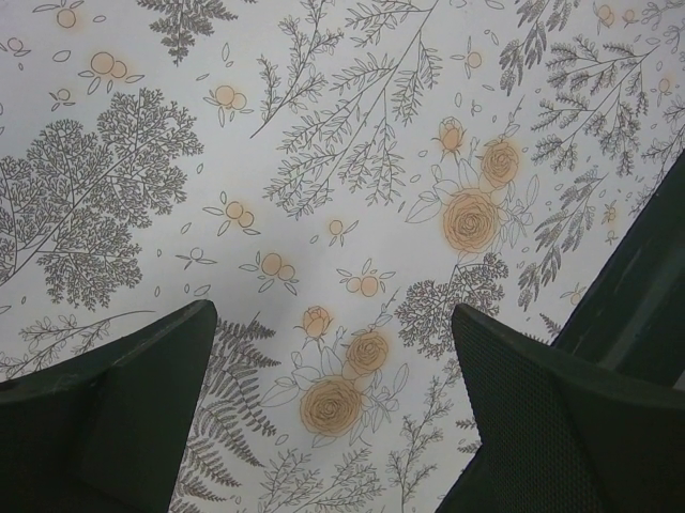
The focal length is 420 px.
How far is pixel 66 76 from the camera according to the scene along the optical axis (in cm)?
20.2

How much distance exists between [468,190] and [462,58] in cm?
7.9

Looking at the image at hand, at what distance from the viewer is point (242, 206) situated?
232 mm

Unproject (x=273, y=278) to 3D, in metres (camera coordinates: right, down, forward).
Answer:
(-0.035, 0.010, 0.242)

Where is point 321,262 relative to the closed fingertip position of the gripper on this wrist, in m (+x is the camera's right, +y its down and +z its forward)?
(-0.006, -0.017, 0.098)

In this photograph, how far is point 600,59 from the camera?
0.273 metres

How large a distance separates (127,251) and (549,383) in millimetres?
208

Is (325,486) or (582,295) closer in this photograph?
(325,486)

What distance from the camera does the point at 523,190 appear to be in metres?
0.273

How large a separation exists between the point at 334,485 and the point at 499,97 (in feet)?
0.882

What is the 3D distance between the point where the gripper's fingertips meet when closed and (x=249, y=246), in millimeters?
101

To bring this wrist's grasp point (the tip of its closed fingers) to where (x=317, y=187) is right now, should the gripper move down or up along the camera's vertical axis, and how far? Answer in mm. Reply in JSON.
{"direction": "up", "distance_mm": 60}

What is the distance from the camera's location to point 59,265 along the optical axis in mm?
214

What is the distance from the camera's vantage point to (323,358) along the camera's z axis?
0.842ft

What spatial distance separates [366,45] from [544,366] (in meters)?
0.207

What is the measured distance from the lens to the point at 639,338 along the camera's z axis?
12.48 inches

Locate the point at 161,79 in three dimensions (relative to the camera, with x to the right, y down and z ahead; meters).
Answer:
(-0.088, -0.092, 0.213)

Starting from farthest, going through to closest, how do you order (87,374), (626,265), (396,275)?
(626,265), (396,275), (87,374)

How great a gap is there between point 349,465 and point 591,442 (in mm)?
231

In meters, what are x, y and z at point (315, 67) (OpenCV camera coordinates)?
(-0.010, -0.106, 0.230)

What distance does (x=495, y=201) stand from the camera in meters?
0.269

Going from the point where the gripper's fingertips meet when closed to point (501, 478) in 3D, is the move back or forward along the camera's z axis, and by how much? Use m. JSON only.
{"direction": "back", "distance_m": 0.044}

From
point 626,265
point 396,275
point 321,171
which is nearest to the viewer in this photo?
point 321,171

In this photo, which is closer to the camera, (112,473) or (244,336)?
(112,473)

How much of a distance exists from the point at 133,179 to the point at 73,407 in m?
0.171

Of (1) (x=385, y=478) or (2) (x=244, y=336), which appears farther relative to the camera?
(1) (x=385, y=478)

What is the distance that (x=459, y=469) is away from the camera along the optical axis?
0.294m
